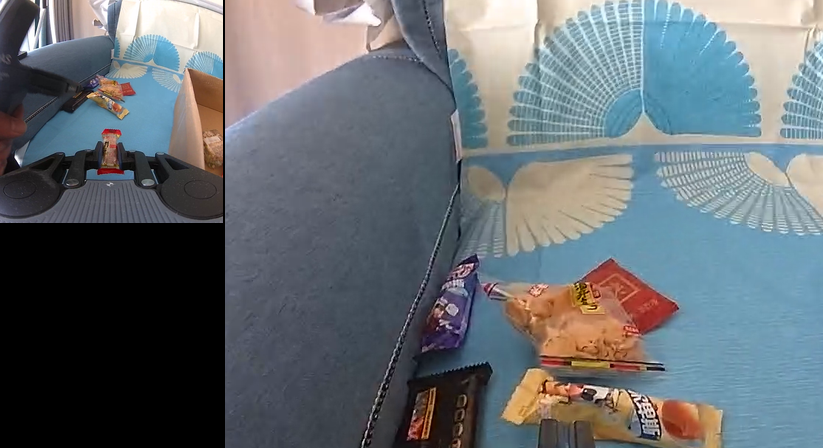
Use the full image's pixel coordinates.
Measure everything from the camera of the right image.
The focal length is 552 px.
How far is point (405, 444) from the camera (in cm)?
29.3
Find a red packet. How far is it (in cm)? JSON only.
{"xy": [636, 290], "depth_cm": 38.6}
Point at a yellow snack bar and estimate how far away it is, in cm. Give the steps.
Location: (622, 414)
Edges: (512, 394), (721, 434)
Apparent span = sqrt((721 - 512)**2 + (434 - 394)**2) = 213 px
Physical span ~ 11.6 cm
Depth = focal length * physical span / apparent span = 552 * 11.6 / 213 = 30.1 cm
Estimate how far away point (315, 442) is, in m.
0.207
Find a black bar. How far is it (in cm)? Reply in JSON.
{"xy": [444, 423], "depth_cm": 30.2}
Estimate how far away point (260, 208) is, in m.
0.233
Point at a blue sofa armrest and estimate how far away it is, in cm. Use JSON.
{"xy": [237, 265], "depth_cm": 19.9}
